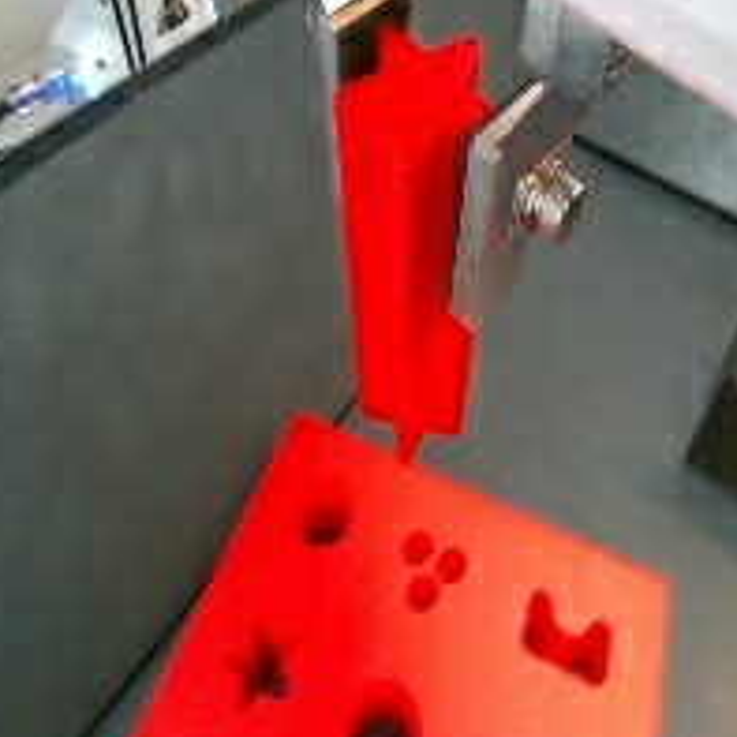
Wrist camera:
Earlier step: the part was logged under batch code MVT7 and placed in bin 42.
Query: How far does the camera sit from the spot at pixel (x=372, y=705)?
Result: 30.5 cm.
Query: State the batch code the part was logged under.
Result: MVT7
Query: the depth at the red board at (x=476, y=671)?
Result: 29.5 cm.
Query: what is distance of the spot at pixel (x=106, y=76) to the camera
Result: 52.7 cm.
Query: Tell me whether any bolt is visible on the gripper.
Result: Yes, a metal bolt is visible on the gripper's right finger.
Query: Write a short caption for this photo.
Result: A metal gripper holds a red star-shaped peg above a red board with shaped holes.
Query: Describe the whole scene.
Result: Two metal gripper fingers hold a long red piece with a star-shaped end. Below it is a red board with holes of various shapes, including a star and a cluster of three round holes. The surroundings are mostly dark grey, with a brighter area at the top left.
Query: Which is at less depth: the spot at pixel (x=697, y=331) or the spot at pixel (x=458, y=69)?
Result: The spot at pixel (x=458, y=69).
